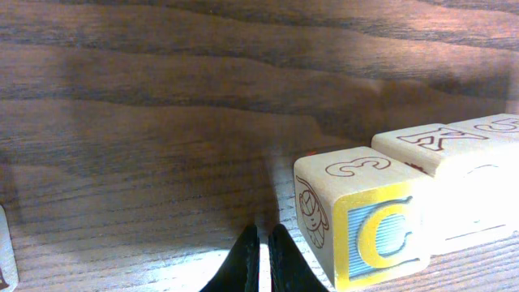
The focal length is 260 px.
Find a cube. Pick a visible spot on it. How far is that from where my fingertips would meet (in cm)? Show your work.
Where the fingertips would meet: at (258, 239), depth: about 9.5 cm
Cube: at (361, 191), depth: about 6.5 cm
Forward = object depth - fingertip depth = 6.5 - 9.5 = -3.0 cm
Right of the fingertips: about 2.6 cm
Down from the fingertips: about -2.2 cm
Straight-line distance = sqrt(forward^2 + right^2 + down^2) = sqrt((-3.0)^2 + 2.6^2 + (-2.2)^2) = 4.5 cm
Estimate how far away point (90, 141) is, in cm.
7.7
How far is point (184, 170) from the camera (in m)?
0.085
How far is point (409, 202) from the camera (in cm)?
6.9
